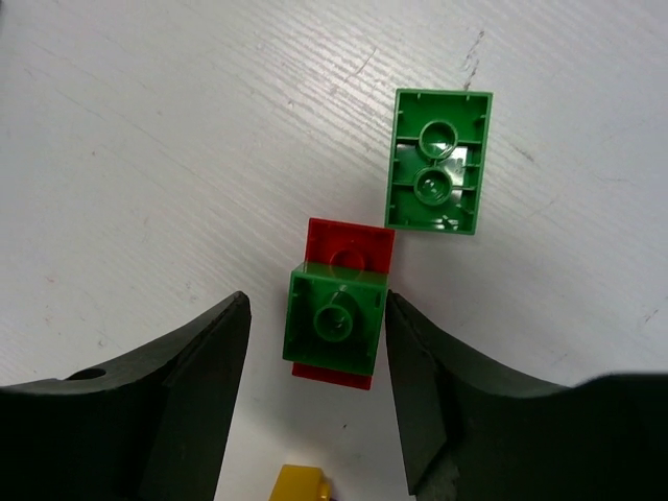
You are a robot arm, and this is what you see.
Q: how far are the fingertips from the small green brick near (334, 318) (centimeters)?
1.0

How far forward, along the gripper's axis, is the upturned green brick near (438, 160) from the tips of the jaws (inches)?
1.4

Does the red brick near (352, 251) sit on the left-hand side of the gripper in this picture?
no

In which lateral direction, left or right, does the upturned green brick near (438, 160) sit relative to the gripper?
right

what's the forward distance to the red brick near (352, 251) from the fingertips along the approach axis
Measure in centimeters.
1.9

